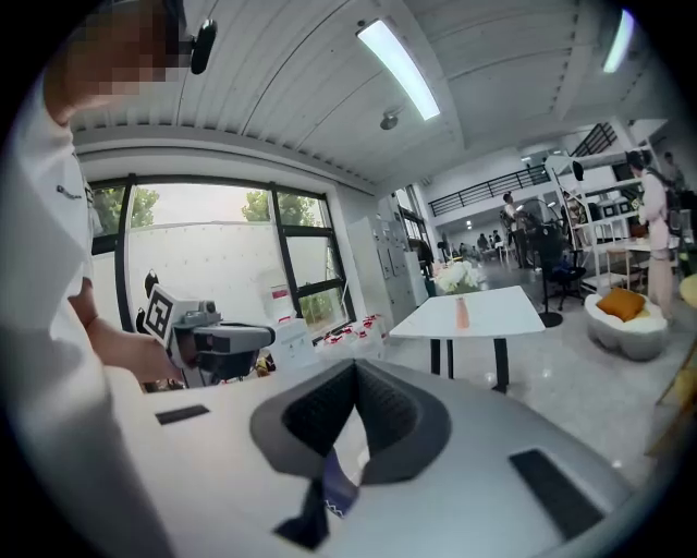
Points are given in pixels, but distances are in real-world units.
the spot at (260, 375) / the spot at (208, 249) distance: 133 cm
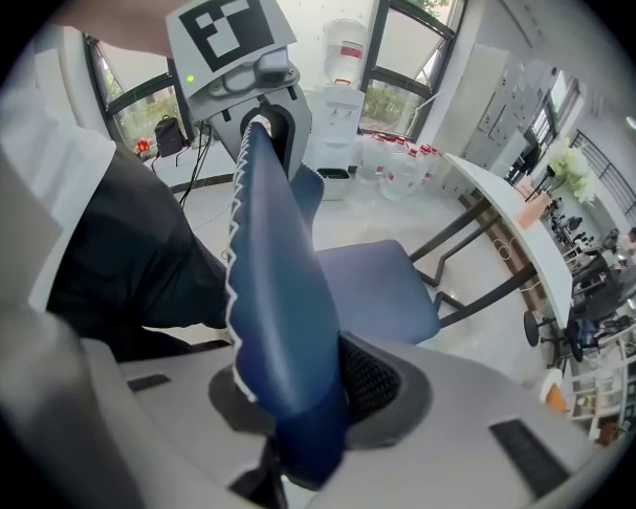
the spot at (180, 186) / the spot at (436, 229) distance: 253 cm
